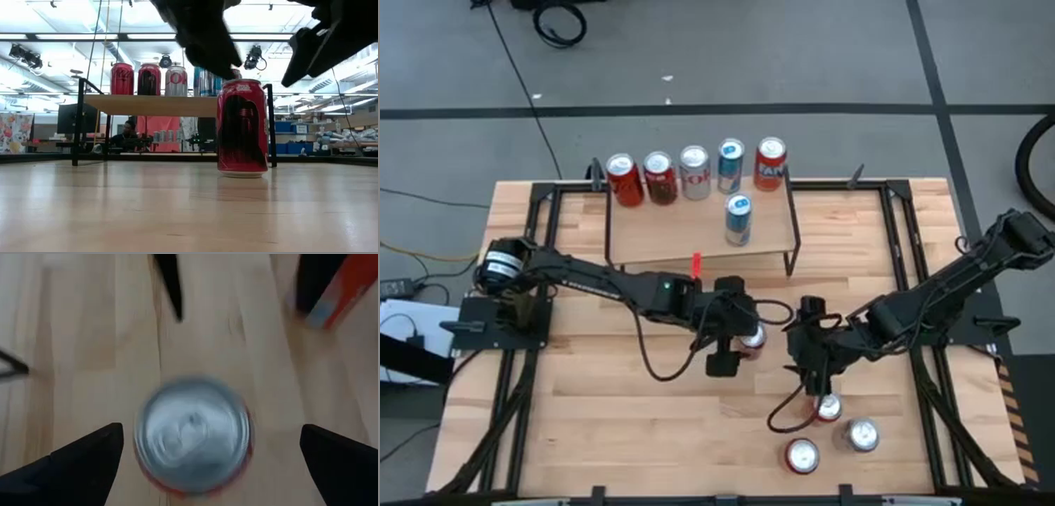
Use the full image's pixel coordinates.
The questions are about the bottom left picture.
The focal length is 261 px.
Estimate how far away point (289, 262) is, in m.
0.301
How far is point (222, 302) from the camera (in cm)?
29.0
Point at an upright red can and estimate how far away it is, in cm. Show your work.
Pixel: (193, 436)
Endpoints: (192, 378), (192, 494)
Size in the image = 494 - 378 = 116 px
Real size ~ 5.5 cm
Distance from the camera = focal length * real size / size in the image = 261 * 5.5 / 116 = 12.4 cm
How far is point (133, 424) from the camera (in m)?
0.256
